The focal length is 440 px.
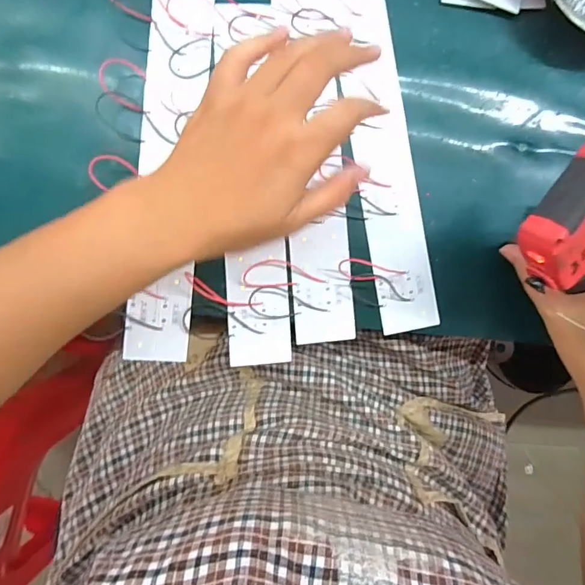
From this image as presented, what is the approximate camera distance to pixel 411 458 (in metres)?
0.355

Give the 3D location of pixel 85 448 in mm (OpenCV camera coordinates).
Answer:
(-188, 141, 463)

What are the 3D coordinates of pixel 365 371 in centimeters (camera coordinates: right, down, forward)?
(6.9, 6.9, 39.9)

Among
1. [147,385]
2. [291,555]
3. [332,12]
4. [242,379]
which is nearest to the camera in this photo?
[291,555]

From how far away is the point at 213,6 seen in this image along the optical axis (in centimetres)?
32.1

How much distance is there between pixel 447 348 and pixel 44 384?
58.8cm

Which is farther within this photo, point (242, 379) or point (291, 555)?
point (242, 379)

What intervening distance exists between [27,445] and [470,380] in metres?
0.609

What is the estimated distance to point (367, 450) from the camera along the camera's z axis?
0.359 m

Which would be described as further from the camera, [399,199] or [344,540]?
[399,199]

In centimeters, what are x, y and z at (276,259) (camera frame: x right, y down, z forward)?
(-1.0, -2.8, 34.5)

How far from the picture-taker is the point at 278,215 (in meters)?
0.247

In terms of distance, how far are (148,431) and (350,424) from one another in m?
0.173

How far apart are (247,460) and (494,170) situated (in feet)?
0.966

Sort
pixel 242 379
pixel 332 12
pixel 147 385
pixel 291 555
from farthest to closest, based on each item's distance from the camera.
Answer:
pixel 147 385 > pixel 242 379 > pixel 332 12 > pixel 291 555

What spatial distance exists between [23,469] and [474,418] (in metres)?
0.613

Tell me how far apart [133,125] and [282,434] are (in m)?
0.256

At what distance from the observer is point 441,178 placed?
0.334 m

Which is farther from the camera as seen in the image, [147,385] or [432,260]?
[147,385]

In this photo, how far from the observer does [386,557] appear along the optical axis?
0.750 ft

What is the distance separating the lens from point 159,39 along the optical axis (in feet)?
1.075

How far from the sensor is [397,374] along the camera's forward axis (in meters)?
0.399

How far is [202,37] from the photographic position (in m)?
0.327
